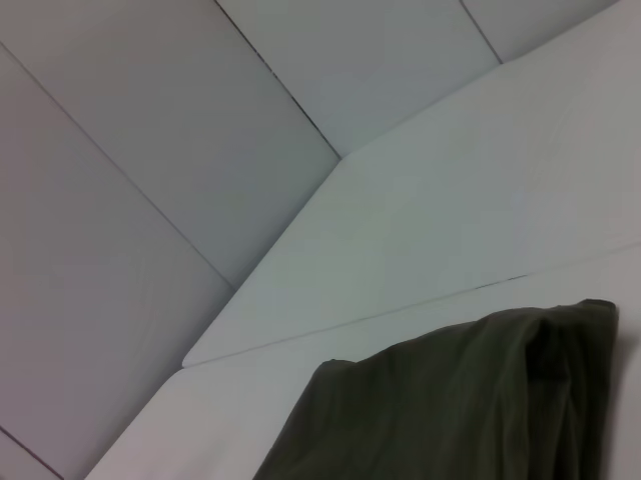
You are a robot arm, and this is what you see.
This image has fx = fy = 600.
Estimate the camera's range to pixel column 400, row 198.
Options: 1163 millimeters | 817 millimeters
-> 817 millimeters
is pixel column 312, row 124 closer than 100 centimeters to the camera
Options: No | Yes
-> No
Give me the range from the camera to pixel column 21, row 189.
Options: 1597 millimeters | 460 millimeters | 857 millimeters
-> 857 millimeters
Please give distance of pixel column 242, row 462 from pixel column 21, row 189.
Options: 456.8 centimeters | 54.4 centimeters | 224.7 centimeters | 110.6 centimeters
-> 54.4 centimeters
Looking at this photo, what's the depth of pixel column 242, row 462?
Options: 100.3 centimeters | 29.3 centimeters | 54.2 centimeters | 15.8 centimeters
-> 54.2 centimeters
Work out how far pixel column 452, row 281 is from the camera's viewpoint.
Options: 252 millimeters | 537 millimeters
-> 537 millimeters
